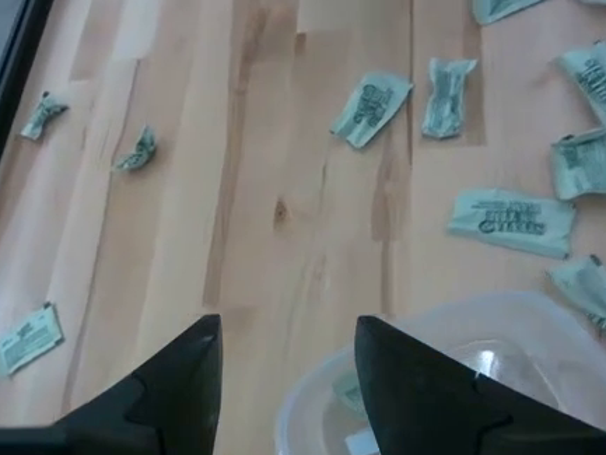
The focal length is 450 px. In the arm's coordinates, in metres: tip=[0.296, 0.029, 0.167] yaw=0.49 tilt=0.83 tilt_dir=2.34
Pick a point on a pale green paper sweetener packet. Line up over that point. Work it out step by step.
Pale green paper sweetener packet: pixel (582, 279)
Going straight down, the gripper lands at: (355, 411)
Error right in the image ≈ 0.124 m
Error up in the image ≈ 0.060 m
Image right, in the arm's axes = (cos(yaw), sin(yaw)) = (cos(0.49), sin(0.49)) = (0.882, 0.471)
Image up, in the arm's axes = (-sin(yaw), cos(yaw)) = (-0.471, 0.882)
Move = error right · image right + error up · image up = 0.124 · (0.882, 0.471) + 0.060 · (-0.471, 0.882) = (0.081, 0.111) m
New position = tip + move = (0.296, 0.029) + (0.081, 0.111) = (0.377, 0.140) m
Length of the move = √(0.081² + 0.111²) = 0.137 m
Lined up to begin with (within 0.02 m)? 0.137 ≥ 0.02, so no
